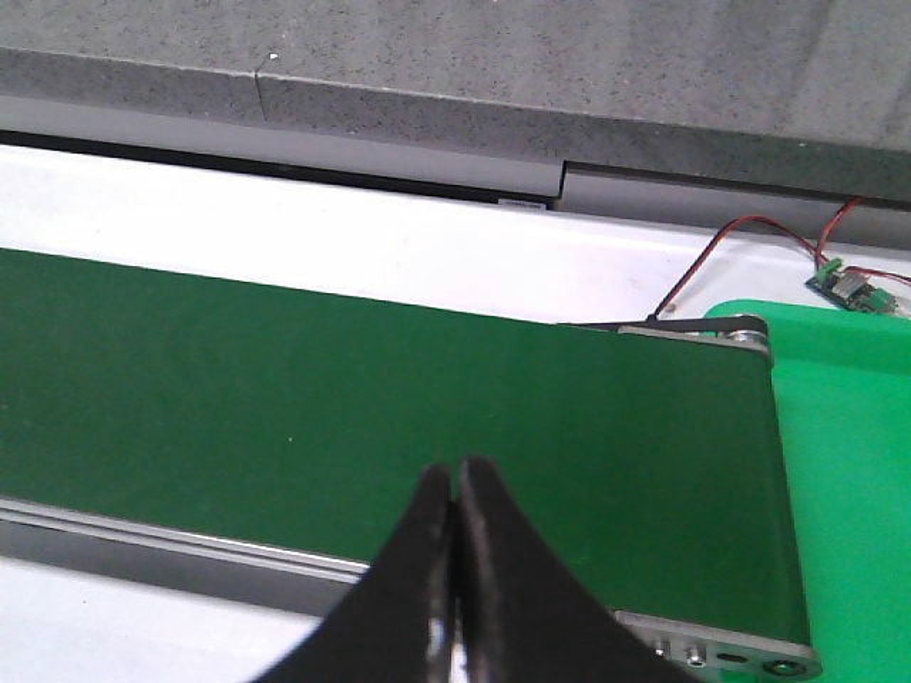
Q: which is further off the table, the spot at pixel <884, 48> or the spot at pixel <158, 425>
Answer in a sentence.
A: Of the spot at pixel <884, 48> and the spot at pixel <158, 425>, the spot at pixel <884, 48> is higher.
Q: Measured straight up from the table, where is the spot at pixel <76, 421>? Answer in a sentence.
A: Relative to the table, the height of the spot at pixel <76, 421> is 6.5 cm.
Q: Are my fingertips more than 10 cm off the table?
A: yes
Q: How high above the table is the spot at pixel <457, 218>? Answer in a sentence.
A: Relative to the table, the height of the spot at pixel <457, 218> is 0.0 cm.
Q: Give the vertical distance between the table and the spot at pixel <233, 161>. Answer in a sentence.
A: The spot at pixel <233, 161> is 0.0 cm above the table.
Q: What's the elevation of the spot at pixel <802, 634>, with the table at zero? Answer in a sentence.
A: Relative to the table, the height of the spot at pixel <802, 634> is 6.6 cm.
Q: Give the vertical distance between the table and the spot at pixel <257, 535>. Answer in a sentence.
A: Relative to the table, the height of the spot at pixel <257, 535> is 6.4 cm.
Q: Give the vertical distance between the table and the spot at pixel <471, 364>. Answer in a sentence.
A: Relative to the table, the height of the spot at pixel <471, 364> is 6.5 cm.
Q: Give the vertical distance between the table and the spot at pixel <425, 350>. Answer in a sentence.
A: Relative to the table, the height of the spot at pixel <425, 350> is 6.5 cm.
